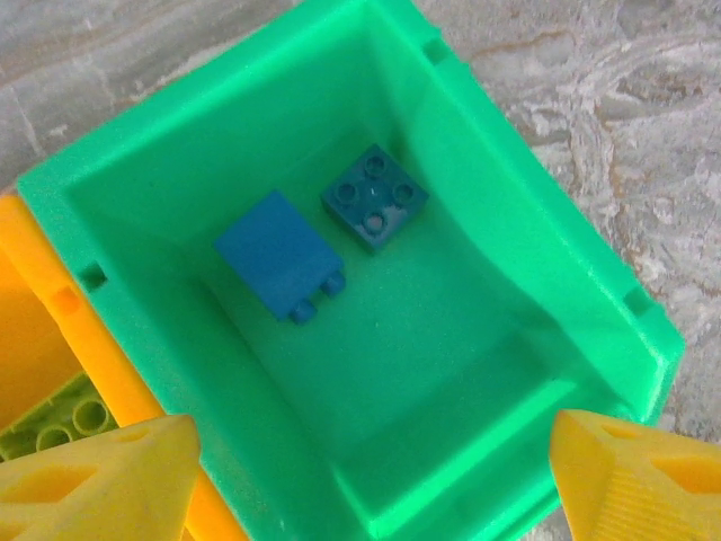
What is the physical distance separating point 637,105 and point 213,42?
0.202 meters

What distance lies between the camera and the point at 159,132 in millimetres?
124

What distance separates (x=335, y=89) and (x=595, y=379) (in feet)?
0.457

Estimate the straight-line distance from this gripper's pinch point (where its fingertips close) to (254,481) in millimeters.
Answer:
40

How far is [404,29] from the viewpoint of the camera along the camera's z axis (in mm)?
128

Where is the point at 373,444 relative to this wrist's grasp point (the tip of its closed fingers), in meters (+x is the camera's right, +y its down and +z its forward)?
(0.002, 0.037, 0.091)

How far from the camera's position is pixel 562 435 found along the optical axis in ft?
0.285

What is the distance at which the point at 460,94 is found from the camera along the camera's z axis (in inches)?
4.91

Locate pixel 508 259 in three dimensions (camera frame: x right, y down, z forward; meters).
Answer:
(0.051, -0.004, 0.157)

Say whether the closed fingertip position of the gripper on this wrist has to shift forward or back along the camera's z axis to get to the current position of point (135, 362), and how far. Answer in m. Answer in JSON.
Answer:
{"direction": "forward", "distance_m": 0.019}

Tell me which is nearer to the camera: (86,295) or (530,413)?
(86,295)

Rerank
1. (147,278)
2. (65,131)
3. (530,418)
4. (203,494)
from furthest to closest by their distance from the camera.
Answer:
(65,131), (530,418), (147,278), (203,494)

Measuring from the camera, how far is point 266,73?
131mm

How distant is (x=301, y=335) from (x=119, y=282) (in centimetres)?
8.5

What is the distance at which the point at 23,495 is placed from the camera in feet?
0.217

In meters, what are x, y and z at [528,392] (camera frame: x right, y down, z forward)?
(0.069, 0.052, 0.187)

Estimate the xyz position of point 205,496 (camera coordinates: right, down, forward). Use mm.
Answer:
(-40, 57, 110)

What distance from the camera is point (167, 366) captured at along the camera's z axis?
4.43 inches

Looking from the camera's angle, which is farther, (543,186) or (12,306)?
(12,306)

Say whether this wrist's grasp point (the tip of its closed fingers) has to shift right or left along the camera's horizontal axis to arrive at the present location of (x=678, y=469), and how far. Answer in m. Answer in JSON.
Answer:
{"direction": "right", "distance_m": 0.048}

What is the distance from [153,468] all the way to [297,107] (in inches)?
4.73

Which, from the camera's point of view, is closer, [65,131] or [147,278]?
[147,278]

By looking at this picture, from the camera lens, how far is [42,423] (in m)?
0.165

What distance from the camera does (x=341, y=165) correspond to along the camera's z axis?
19.4 centimetres

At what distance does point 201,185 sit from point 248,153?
0.020 meters

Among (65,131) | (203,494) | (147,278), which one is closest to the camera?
(203,494)

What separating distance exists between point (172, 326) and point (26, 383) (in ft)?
0.346
